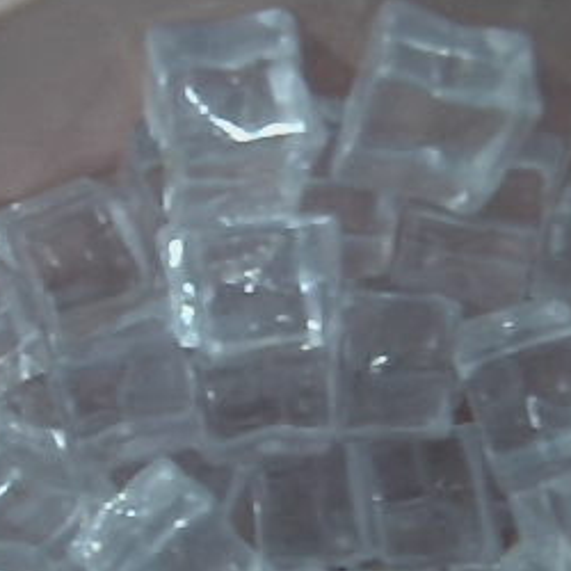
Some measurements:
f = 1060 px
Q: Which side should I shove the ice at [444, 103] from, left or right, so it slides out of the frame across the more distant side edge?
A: right
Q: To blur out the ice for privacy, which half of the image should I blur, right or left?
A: right
